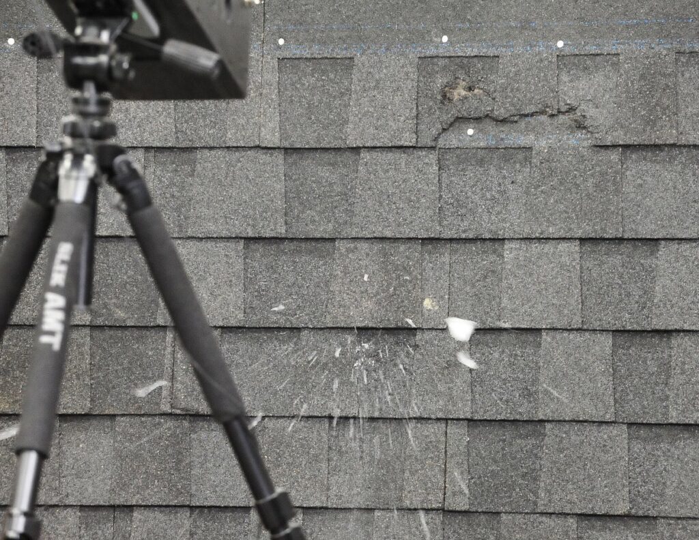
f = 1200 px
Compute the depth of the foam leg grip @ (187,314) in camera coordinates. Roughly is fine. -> Roughly 1.4 m.
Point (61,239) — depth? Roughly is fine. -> I'd say 1.3 m.
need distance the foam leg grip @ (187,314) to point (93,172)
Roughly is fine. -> Roughly 0.2 m.
